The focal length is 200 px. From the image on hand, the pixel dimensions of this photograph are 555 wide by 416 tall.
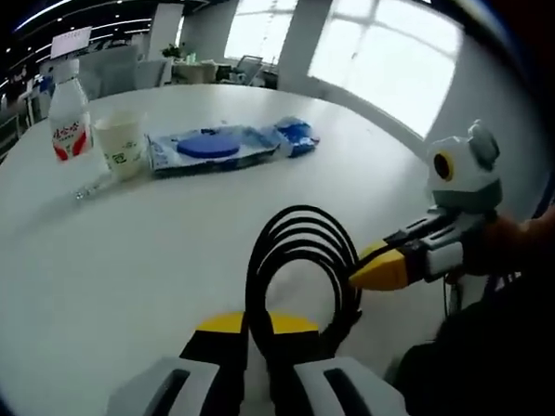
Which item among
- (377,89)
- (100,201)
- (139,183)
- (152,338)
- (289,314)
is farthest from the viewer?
(377,89)

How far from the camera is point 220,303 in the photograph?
14.7cm

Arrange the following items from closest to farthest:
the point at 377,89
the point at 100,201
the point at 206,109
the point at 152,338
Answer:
the point at 152,338
the point at 100,201
the point at 206,109
the point at 377,89

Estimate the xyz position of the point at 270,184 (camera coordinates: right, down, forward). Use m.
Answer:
(-0.009, -0.034, 0.281)

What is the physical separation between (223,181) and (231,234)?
3.53 inches

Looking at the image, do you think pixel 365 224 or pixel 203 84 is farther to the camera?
pixel 203 84

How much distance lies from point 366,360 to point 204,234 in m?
0.210

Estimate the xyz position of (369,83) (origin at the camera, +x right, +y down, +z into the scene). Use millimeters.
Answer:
(1113, -1503, 1819)

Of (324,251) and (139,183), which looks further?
(139,183)

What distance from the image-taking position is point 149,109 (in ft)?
1.364

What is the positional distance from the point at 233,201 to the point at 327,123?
1.770ft

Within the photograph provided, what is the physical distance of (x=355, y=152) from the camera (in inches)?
19.41

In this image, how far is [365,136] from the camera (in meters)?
0.692

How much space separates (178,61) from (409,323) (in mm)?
3728

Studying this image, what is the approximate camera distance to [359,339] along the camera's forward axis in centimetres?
14.8

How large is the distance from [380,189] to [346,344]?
328 mm

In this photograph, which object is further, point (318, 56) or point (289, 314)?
point (318, 56)

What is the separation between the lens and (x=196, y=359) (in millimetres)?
54

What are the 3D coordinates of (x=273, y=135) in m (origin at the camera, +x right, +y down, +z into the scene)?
(-0.006, -0.135, 0.349)

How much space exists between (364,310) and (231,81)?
286.4 cm

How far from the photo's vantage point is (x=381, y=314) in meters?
0.173

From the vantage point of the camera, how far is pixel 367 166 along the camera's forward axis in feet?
1.473

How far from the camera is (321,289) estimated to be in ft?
0.594
